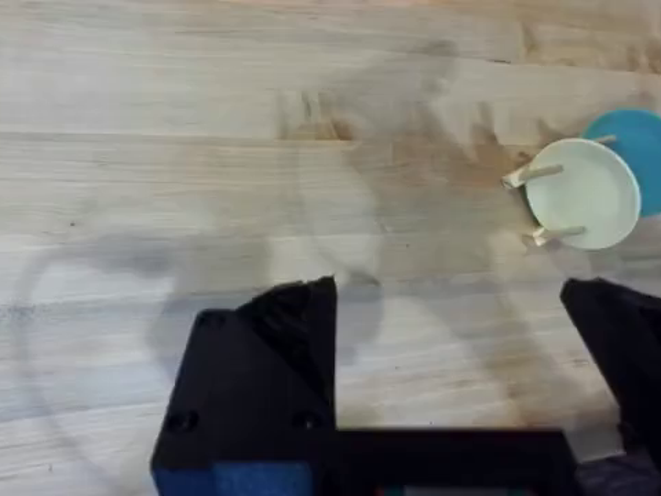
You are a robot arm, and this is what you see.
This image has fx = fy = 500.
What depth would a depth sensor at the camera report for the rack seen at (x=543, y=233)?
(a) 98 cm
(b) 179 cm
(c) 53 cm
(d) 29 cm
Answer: (c) 53 cm
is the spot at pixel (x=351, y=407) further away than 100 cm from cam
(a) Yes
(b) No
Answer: (b) No
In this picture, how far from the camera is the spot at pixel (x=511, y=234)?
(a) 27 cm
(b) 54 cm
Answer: (b) 54 cm
